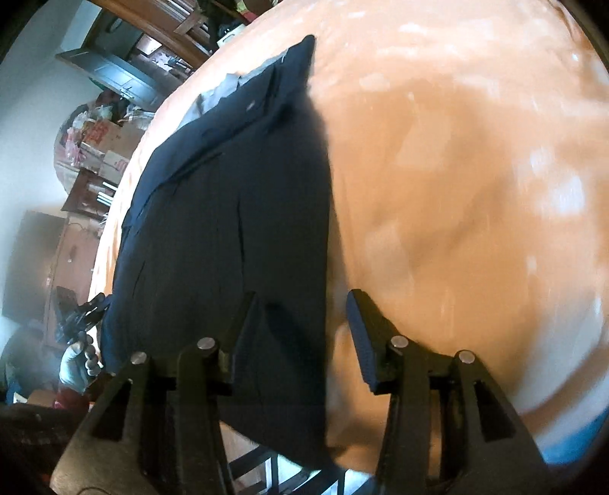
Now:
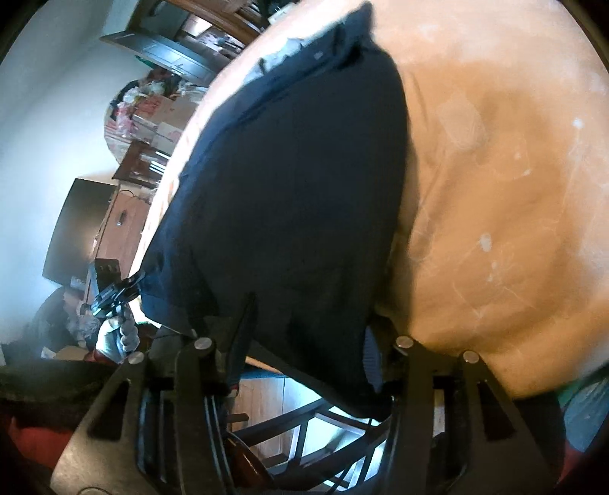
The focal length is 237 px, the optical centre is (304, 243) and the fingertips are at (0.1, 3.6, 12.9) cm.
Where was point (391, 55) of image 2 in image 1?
[322, 121]
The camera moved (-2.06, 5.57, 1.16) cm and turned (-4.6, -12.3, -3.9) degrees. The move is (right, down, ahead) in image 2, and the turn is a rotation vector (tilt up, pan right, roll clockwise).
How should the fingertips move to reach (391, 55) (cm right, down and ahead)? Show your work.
Same point in image 1: (322, 121)
Lens distortion: too large to triangulate
Depth ≈ 15.3 cm
Right of the camera ≈ 7.9 cm
Down from the camera ≈ -17.1 cm
Offset = (right, down, depth) − fingertips = (7.9, -17.1, 15.3) − (0.1, 3.6, 12.9) = (7.8, -20.7, 2.4) cm
Is that point where the fingertips would close? no
